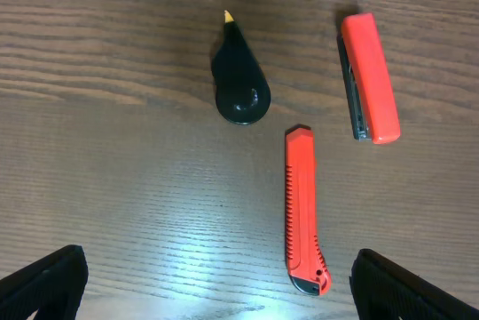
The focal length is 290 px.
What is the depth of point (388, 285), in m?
0.075
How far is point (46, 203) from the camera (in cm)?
27.0
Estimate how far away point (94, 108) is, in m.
0.263
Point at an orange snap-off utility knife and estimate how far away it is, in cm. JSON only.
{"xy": [309, 272], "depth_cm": 25.3}
